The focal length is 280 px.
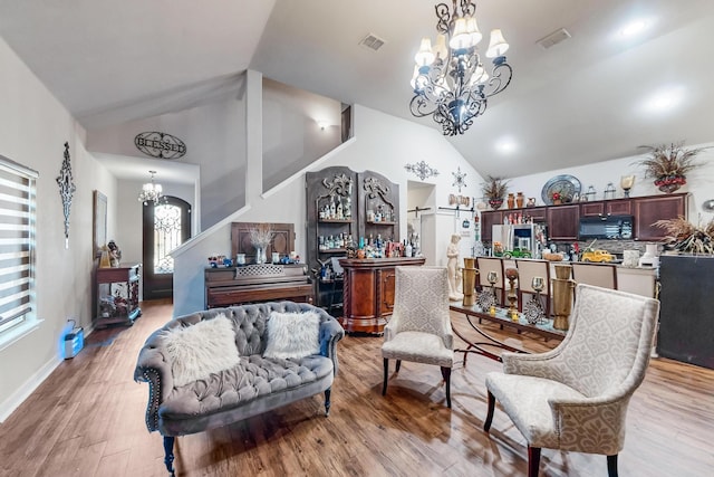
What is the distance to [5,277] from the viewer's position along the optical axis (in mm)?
2375

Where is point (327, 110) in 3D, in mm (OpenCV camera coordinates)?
(-654, -2840, 6207)

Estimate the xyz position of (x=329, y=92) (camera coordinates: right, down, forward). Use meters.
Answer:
(-0.48, -2.56, 4.92)

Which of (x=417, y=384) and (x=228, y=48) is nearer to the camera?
(x=417, y=384)

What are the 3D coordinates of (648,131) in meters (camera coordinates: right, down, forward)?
(5.08, -1.87, 4.89)

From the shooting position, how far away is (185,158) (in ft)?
17.1

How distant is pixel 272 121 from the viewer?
18.6 feet

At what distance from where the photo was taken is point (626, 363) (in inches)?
60.5

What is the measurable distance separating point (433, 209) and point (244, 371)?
17.9ft

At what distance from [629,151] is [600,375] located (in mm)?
5817

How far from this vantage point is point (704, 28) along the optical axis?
3.52 m

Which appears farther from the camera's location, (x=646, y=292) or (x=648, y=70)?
(x=648, y=70)

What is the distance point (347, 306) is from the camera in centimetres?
428

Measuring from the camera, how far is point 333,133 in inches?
248

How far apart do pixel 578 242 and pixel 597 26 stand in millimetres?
4111

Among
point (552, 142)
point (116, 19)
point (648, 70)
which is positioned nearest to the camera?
point (116, 19)

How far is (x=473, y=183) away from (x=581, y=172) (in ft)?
7.26

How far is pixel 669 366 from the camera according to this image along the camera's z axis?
3.09 meters

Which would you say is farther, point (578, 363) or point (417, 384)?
point (417, 384)

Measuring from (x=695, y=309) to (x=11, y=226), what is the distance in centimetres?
680

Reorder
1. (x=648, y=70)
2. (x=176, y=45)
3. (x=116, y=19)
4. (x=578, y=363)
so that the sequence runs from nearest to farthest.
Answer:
(x=578, y=363) → (x=116, y=19) → (x=176, y=45) → (x=648, y=70)

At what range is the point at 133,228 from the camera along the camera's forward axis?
635cm

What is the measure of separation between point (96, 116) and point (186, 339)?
152 inches
